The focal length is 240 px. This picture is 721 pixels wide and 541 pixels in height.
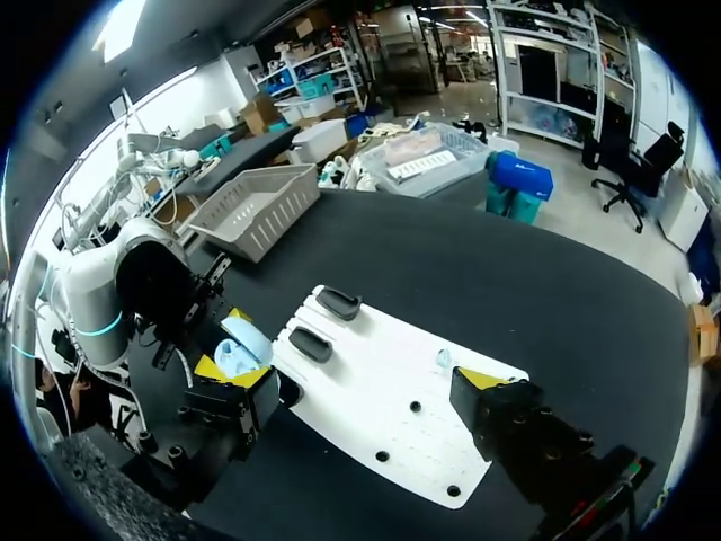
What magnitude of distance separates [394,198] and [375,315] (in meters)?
0.252

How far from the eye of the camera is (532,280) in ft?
0.856

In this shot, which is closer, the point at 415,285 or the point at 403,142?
the point at 415,285

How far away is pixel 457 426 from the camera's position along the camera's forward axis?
187 mm

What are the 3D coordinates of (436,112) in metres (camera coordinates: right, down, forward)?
(1.123, -2.702, 2.922)

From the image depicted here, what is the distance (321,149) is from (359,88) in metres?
2.095

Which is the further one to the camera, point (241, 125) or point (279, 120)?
point (241, 125)

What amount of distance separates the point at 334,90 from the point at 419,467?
9.981 feet

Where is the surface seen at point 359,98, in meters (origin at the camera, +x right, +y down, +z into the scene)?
(-0.078, -2.656, 2.667)

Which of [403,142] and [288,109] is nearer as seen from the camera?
[403,142]

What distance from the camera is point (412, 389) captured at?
0.222m

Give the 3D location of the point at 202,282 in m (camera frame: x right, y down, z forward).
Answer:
(-0.151, -0.001, 0.183)

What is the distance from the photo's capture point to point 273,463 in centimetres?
20.7

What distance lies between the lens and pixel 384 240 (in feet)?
1.218

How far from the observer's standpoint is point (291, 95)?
3.071m

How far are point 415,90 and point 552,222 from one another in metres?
4.688

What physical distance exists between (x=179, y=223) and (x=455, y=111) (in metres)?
4.377

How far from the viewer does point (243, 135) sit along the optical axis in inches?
113.16

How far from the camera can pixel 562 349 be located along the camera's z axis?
19.8cm

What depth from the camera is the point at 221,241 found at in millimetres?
427

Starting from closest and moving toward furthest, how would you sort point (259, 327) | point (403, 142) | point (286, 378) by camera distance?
point (286, 378) → point (259, 327) → point (403, 142)

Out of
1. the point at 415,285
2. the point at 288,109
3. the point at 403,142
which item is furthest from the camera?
the point at 288,109

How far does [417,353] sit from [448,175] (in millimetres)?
546
